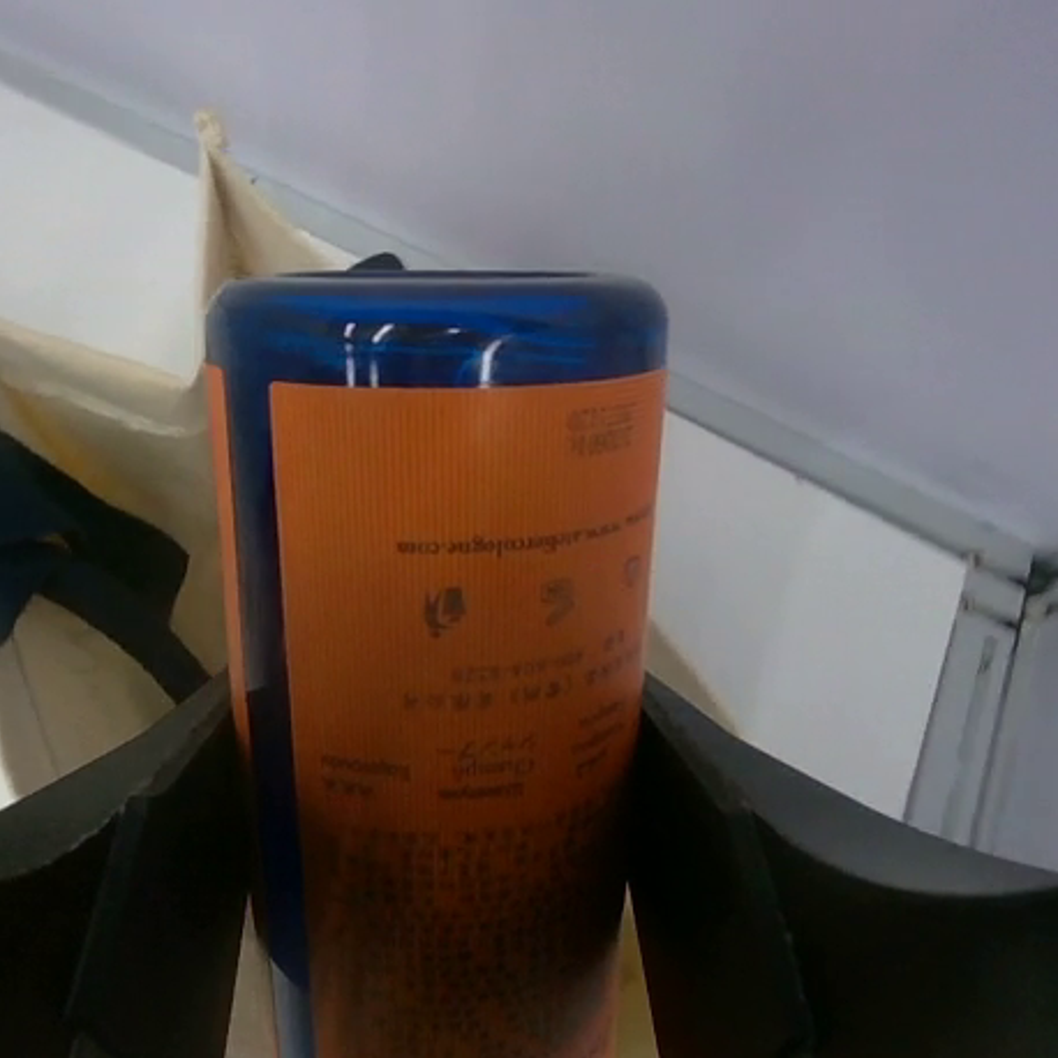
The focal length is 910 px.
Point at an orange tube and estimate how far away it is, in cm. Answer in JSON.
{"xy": [435, 696], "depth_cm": 9.4}
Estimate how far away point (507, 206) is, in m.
0.479
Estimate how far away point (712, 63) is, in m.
0.357
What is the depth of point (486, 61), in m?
0.399
